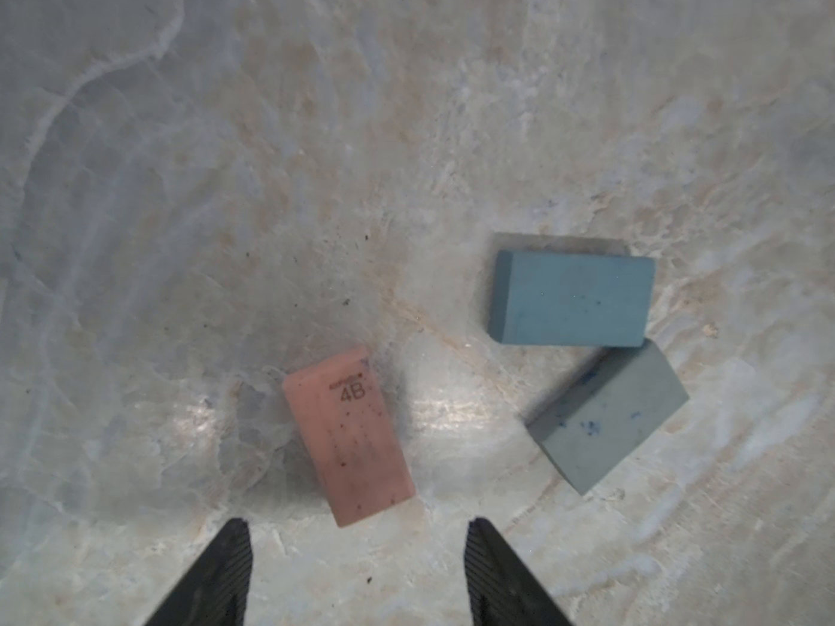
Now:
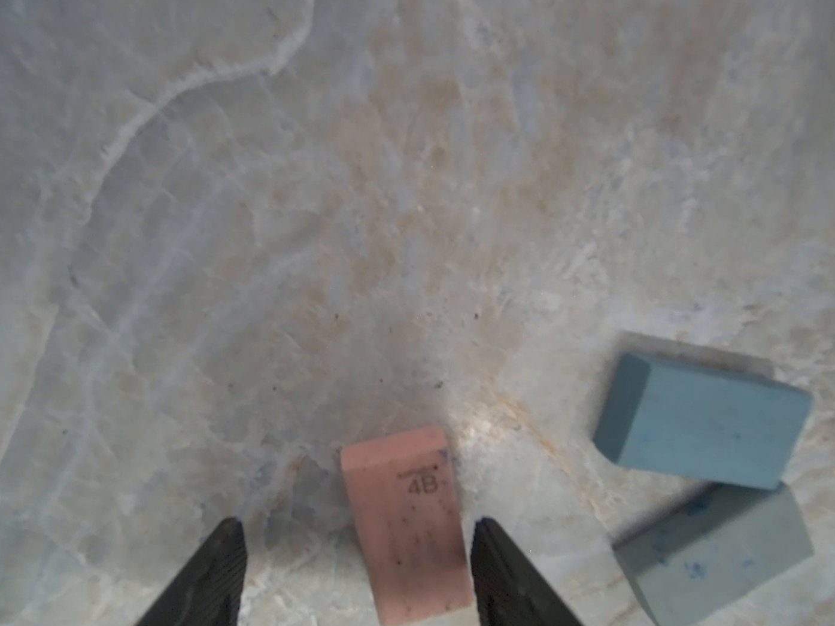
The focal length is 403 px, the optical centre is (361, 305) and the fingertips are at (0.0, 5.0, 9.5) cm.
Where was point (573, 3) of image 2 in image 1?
out of view
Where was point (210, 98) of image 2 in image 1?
[110, 85]
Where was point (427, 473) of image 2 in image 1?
[353, 381]
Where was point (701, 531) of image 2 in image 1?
[590, 393]
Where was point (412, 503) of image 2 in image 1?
[345, 410]
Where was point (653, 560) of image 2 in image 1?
[555, 425]
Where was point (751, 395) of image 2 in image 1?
[603, 266]
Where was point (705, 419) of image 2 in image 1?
[568, 292]
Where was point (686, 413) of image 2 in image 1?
[551, 290]
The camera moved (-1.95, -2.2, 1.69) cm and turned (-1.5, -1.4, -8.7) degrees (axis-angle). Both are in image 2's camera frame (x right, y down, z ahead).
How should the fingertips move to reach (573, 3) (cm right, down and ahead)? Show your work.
Same point in image 1: out of view, so can't triangulate
Estimated depth ≈ 8.0 cm
Right of the camera ≈ 4.2 cm
Down from the camera ≈ -5.6 cm
From the fingertips = (right, down, depth) - fingertips = (4.2, -5.6, 8.0) - (0.0, 5.0, 9.5) = (4.2, -10.6, -1.5) cm
Between the fingers? no
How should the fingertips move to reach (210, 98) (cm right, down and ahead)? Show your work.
Same point in image 1: (110, 85)
Lens distortion: small
With the camera's turn undone = (110, 85) rotated by (1.5, 1.4, 8.7) degrees = (156, 39)
Shift in y = 39 - 98 = -59 px
Pixels from centre = 39 - 305 = -266 px
Depth = (focal length * move down - pixels from centre * move ahead) / shift = (403 * (-2.2) - (-266) * 1.69) / (-59) = (-886.6 - (-449.54)) / (-59) = -437.06 / (-59) = 7.4 cm
Right of the camera ≈ -2.8 cm
Down from the camera ≈ -3.6 cm
From the fingertips = (right, down, depth) - fingertips = (-2.8, -3.6, 7.4) - (0.0, 5.0, 9.5) = (-2.8, -8.6, -2.1) cm
Between the fingers? no
